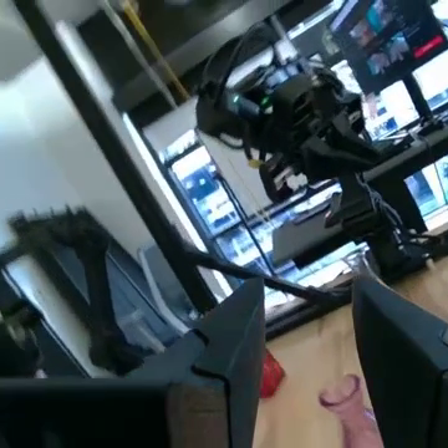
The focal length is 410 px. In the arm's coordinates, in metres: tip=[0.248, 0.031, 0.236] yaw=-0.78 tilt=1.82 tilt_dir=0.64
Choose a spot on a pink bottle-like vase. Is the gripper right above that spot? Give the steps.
Pink bottle-like vase: pixel (342, 396)
Spot straight below the gripper: below the picture
Error right in the picture ≈ -0.024 m
Error up in the picture ≈ 0.197 m
Picture right, in the arm's axes = (cos(yaw), sin(yaw)) = (cos(-0.78), sin(-0.78)) = (0.711, -0.703)
Picture up, in the arm's axes = (-sin(yaw), cos(yaw)) = (0.703, 0.711)
Move = error right × picture right + error up × picture up = -0.024 × (0.711, -0.703) + 0.197 × (0.703, 0.711) = (0.121, 0.157) m
New position = tip + move = (0.248, 0.031) + (0.121, 0.157) = (0.369, 0.188) m
Length of the move = √(0.121² + 0.157²) = 0.198 m
Lined up (within 0.02 m)? 0.198 ≥ 0.02, so no
